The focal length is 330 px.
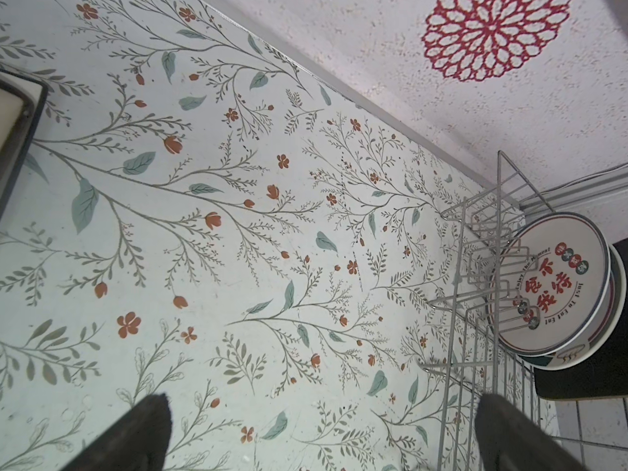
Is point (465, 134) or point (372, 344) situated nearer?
point (372, 344)

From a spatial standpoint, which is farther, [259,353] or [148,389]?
[259,353]

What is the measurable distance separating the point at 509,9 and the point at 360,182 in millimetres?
270

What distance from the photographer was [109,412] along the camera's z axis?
240 millimetres

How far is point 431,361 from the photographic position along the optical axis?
439 mm

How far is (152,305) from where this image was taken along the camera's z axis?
26.9cm

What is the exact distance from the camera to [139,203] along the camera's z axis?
0.923 feet

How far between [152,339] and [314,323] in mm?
151

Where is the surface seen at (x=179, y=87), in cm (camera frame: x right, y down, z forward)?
(-13.2, -13.7, 32.5)

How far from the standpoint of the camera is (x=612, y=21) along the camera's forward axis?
1.278 ft

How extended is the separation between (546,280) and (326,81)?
16.23 inches

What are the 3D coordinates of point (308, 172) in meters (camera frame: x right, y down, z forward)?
(-0.007, -0.072, 0.393)

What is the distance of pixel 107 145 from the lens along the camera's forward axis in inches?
10.92

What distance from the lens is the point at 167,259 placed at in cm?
28.3

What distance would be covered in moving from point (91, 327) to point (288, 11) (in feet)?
1.297

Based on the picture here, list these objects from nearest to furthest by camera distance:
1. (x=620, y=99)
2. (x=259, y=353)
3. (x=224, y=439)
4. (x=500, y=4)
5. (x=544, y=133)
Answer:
(x=224, y=439), (x=259, y=353), (x=500, y=4), (x=620, y=99), (x=544, y=133)

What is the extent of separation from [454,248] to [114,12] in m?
0.515

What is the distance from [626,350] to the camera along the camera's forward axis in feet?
1.378

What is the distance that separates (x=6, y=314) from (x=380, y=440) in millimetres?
344

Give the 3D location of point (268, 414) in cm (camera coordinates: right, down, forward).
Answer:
(-4.0, 14.8, 30.1)

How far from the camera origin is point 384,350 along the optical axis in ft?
1.298

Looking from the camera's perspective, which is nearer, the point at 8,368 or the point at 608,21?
the point at 8,368

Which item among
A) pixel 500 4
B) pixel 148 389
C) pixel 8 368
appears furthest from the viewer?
pixel 500 4
